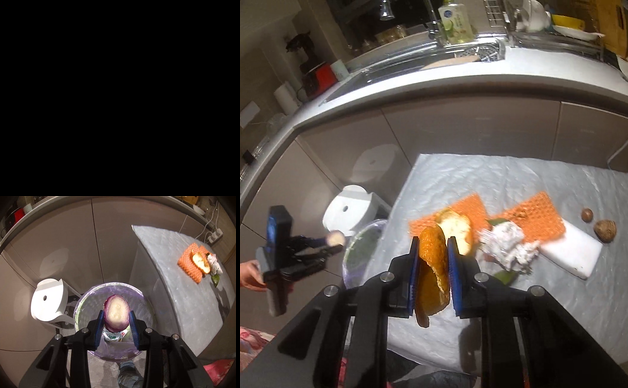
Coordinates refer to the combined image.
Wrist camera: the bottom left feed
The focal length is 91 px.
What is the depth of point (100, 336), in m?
0.08
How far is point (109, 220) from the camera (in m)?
0.28
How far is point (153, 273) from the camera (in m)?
0.25
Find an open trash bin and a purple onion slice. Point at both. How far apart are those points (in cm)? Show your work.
Open trash bin: at (91, 295), depth: about 30.7 cm
Purple onion slice: at (116, 312), depth: about 10.9 cm
Offset in the image plane: about 8.7 cm
Depth offset = 30.7 - 10.9 = 19.8 cm
Distance = sqrt(offset in the image plane^2 + depth offset^2) = sqrt(8.7^2 + 19.8^2) = 21.6 cm
